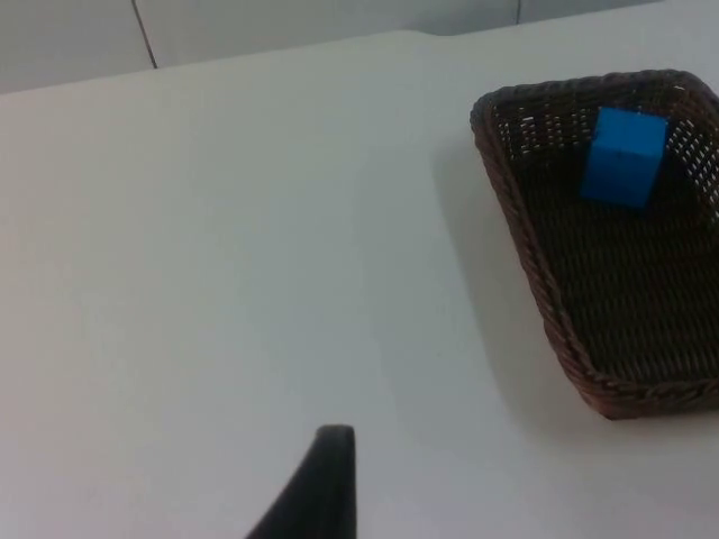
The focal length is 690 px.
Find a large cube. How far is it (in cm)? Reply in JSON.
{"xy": [624, 156], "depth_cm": 50.1}
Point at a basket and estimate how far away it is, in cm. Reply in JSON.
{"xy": [527, 236], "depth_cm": 45.0}
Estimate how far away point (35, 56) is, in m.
0.703
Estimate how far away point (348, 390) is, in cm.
46.4
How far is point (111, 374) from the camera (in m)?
0.484
